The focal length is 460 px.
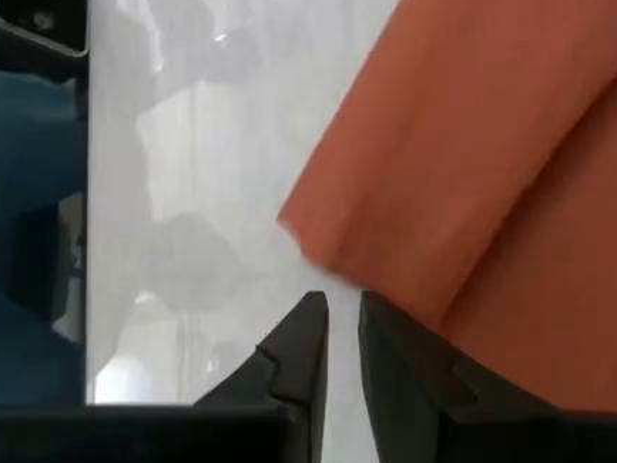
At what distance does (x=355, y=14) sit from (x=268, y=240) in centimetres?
7.6

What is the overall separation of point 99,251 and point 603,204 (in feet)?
0.617

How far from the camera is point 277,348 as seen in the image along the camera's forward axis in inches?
2.95

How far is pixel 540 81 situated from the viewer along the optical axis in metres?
0.104

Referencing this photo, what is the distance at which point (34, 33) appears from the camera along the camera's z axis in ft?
0.701

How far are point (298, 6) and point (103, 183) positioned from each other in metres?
0.118

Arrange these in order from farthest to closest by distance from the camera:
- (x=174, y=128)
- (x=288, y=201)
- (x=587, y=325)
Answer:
(x=174, y=128)
(x=288, y=201)
(x=587, y=325)

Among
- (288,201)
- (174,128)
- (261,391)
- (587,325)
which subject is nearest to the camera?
(261,391)

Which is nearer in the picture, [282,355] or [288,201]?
[282,355]

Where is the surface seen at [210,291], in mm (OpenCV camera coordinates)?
(-35, 21, 163)

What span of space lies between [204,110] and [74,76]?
10.7cm

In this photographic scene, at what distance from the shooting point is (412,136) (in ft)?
0.378

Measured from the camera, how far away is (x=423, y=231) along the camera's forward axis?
11.4 cm

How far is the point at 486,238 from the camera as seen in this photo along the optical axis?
0.364ft

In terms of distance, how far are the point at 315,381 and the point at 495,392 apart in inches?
0.96

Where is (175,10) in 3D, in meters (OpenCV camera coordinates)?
(-0.057, -0.095, 0.197)

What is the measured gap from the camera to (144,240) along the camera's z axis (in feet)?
0.615

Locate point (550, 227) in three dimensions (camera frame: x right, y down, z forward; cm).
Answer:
(5.5, -0.1, 10.6)

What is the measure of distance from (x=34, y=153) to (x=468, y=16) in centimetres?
73.9

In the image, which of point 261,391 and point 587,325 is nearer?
point 261,391

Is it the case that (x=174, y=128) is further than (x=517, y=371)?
Yes

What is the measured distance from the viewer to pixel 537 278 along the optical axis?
0.349 ft

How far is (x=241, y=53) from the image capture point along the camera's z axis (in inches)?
6.74
